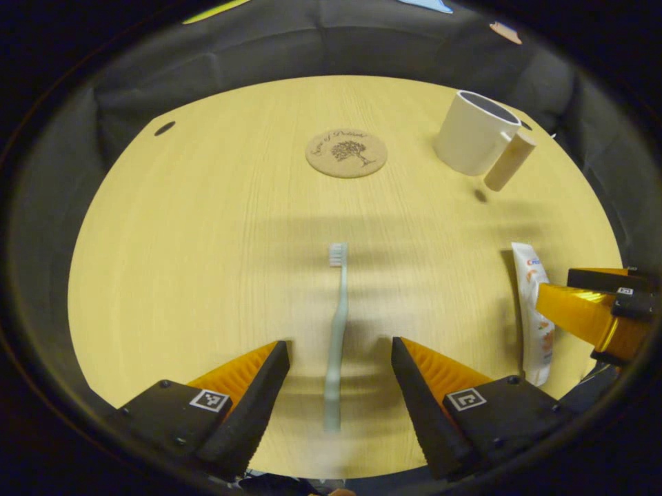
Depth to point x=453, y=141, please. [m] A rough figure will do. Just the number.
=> 0.20
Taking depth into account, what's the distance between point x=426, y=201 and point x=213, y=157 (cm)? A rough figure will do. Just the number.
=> 29
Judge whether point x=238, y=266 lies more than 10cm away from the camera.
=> Yes.
